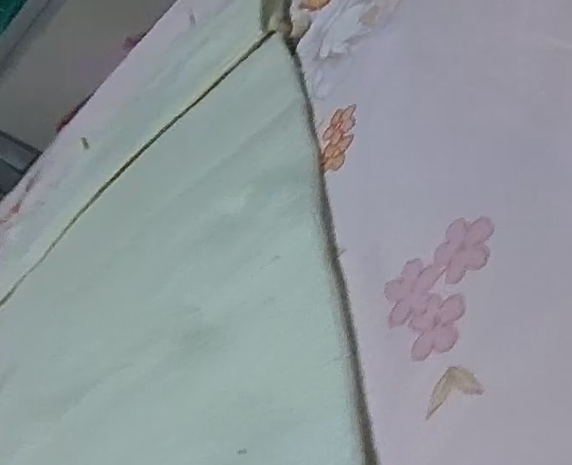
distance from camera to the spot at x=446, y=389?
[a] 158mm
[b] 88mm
[a]
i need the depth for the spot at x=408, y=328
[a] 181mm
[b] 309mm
[a]
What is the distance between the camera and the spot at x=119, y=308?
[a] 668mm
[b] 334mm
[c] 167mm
[b]
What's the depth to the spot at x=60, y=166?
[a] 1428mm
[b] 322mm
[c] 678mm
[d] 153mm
[c]
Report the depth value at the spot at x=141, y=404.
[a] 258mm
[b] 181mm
[a]
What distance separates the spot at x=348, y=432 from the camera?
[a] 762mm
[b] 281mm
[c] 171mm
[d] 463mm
[c]
